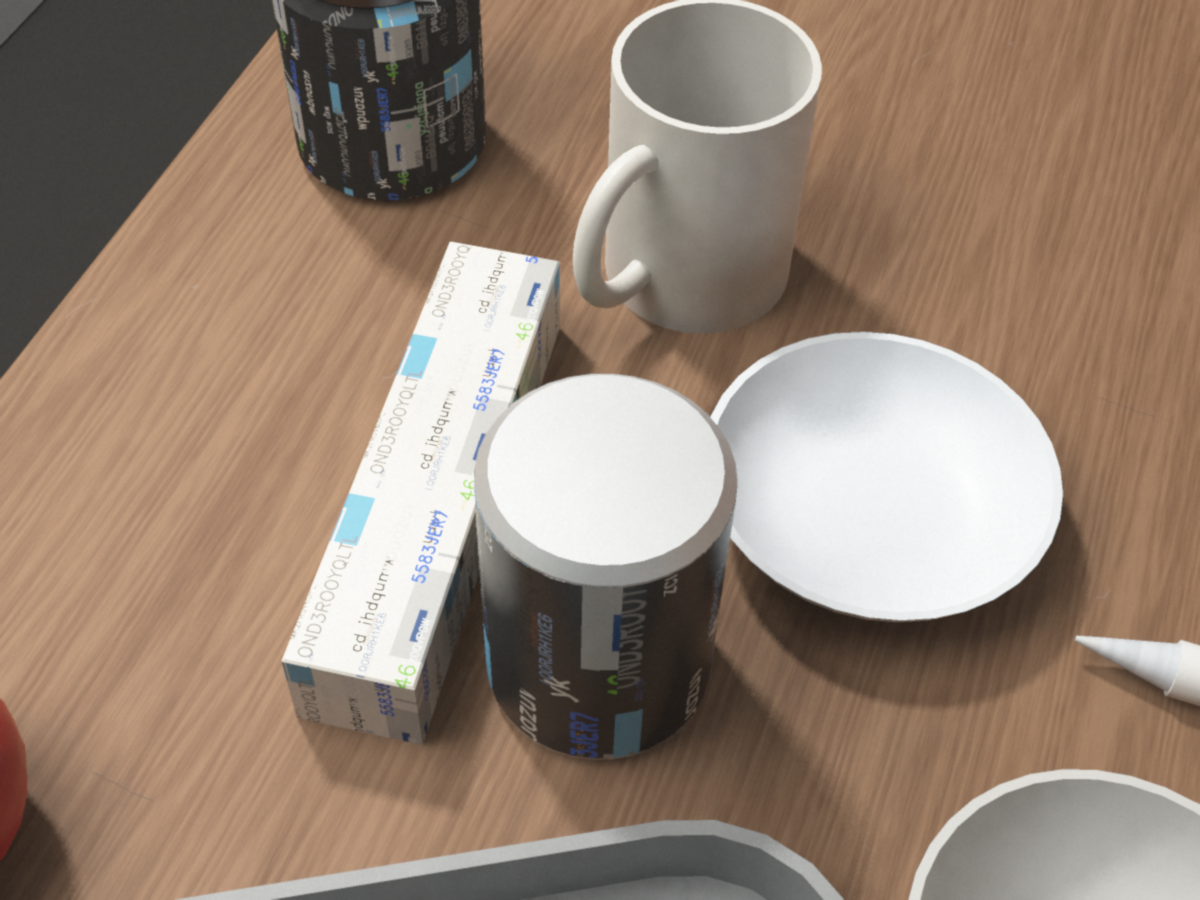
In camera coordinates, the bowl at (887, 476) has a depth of 58.0 centimeters.
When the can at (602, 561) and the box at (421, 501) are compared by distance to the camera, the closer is the can.
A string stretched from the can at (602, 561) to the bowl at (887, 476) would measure 18.4 centimeters.
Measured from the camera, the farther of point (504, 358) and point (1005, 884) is point (504, 358).
